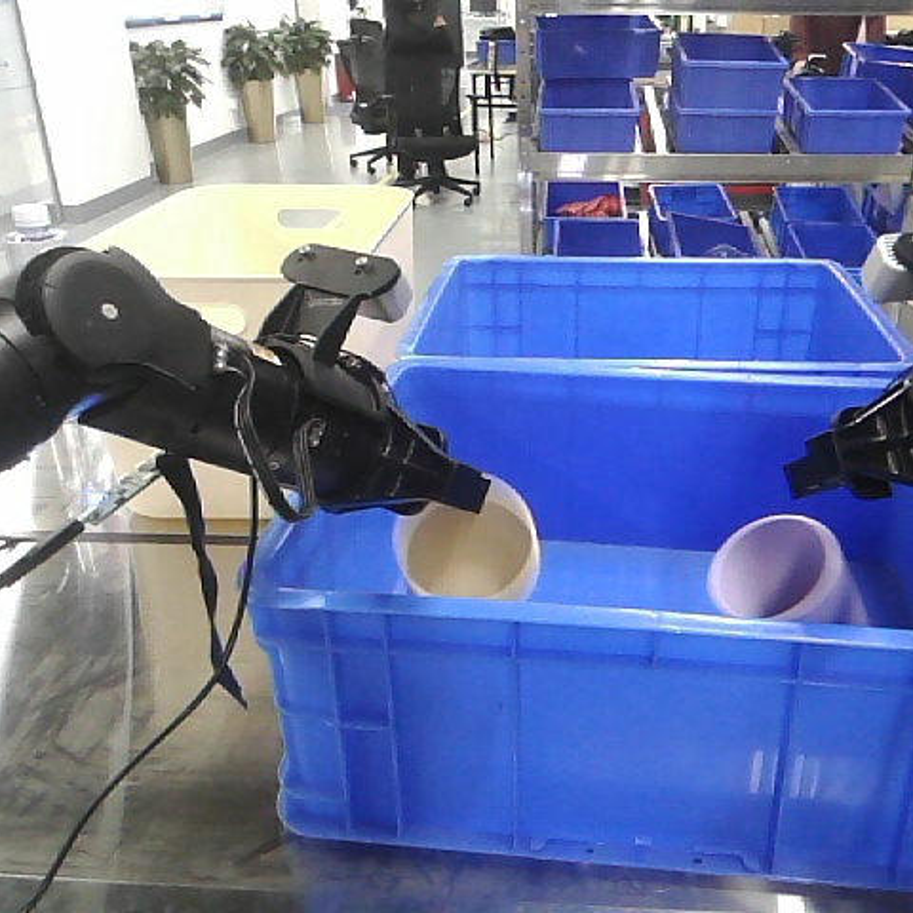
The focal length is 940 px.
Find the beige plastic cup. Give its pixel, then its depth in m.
(468, 554), 0.601 m
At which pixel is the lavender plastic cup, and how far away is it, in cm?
(763, 562), 60.6 cm
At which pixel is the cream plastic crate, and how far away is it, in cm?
(223, 246), 108.3 cm
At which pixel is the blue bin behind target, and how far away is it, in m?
(478, 307), 1.053 m
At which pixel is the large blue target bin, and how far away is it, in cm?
(607, 723), 48.4 cm
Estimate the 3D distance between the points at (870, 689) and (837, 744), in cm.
4.1
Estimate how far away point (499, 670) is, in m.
0.476
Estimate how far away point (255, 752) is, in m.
0.600
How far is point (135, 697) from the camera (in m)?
0.645
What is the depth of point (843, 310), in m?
0.925
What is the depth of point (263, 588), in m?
0.467
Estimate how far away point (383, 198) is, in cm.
105.7
